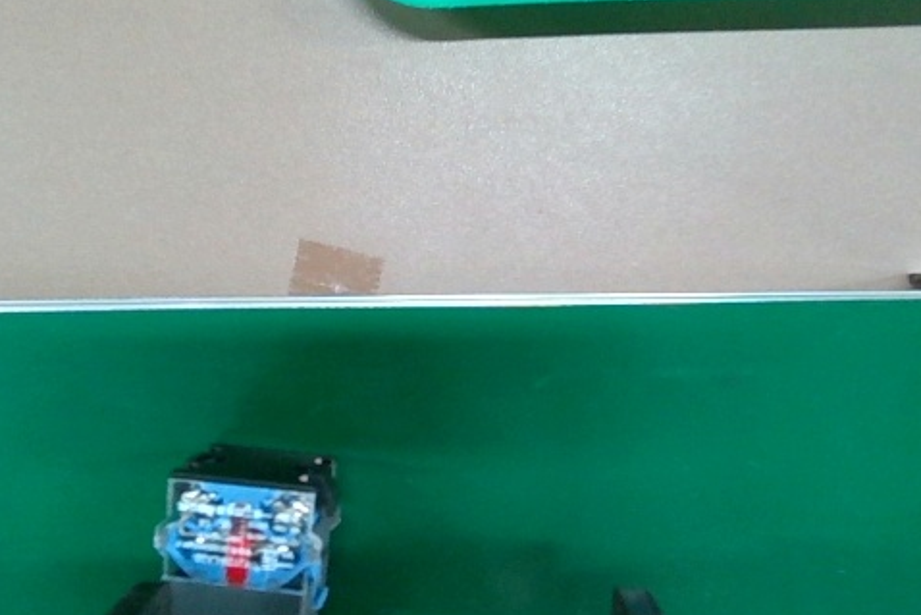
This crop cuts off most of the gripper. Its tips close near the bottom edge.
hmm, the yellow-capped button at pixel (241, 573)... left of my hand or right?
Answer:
The answer is left.
